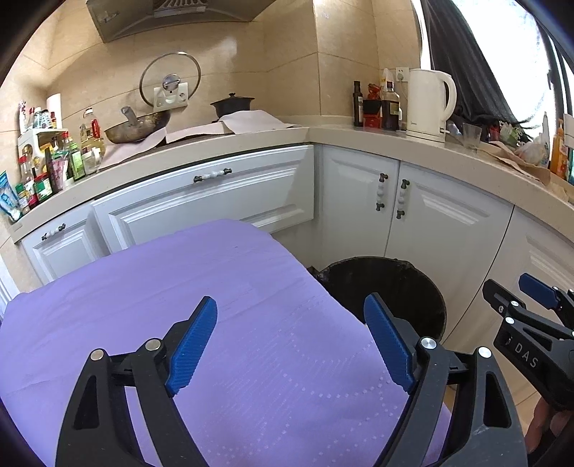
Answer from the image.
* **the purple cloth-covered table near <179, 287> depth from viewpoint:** 299 mm.
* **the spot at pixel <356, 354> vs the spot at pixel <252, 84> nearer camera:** The spot at pixel <356, 354>.
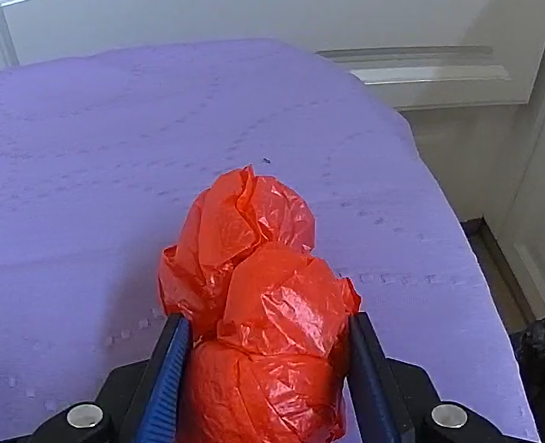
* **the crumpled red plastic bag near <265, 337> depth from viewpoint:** 102 mm.
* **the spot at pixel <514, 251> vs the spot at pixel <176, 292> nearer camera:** The spot at pixel <176, 292>.
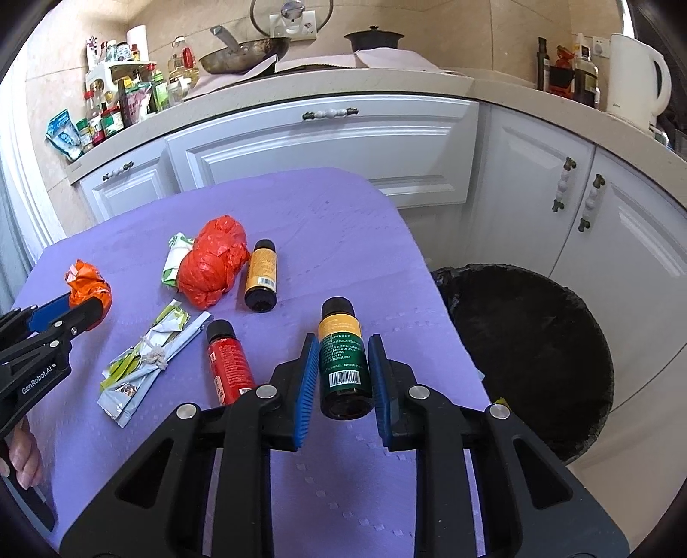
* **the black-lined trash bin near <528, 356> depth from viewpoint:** 305 mm.
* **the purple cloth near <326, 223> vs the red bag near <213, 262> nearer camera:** The red bag.
